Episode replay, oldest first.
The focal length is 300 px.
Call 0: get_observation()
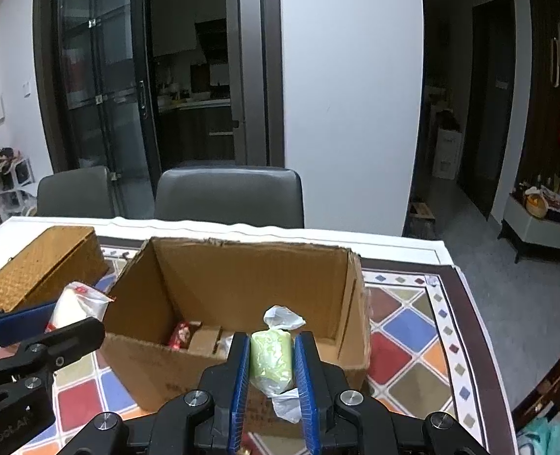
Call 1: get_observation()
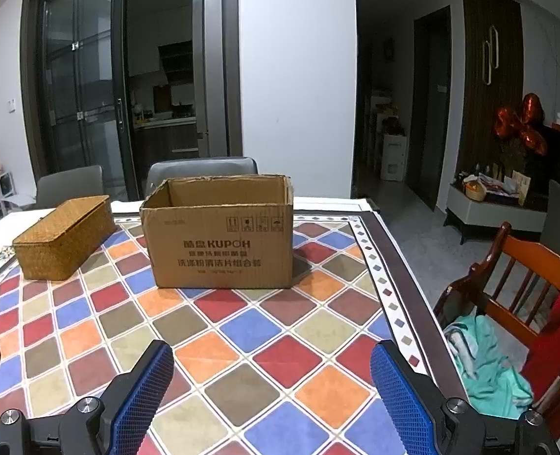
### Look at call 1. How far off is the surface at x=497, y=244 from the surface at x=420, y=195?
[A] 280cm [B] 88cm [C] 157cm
A

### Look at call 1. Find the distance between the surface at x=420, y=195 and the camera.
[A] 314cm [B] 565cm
A

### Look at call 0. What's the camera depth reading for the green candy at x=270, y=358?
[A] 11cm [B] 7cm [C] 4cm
A

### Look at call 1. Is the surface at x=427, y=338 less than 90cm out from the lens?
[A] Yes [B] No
A

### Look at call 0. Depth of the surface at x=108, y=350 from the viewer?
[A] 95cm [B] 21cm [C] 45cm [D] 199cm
B

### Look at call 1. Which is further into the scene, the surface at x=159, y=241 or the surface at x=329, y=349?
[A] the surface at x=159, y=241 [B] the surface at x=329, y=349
A

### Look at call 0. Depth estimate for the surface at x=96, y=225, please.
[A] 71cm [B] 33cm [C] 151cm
A

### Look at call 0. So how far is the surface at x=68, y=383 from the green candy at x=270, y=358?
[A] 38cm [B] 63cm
A

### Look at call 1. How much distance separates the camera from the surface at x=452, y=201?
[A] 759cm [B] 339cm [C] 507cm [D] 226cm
D

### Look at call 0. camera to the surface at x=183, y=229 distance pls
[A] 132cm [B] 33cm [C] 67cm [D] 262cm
C

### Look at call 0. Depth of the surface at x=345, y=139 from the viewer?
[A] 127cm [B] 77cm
A

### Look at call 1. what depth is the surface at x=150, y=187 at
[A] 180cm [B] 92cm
B

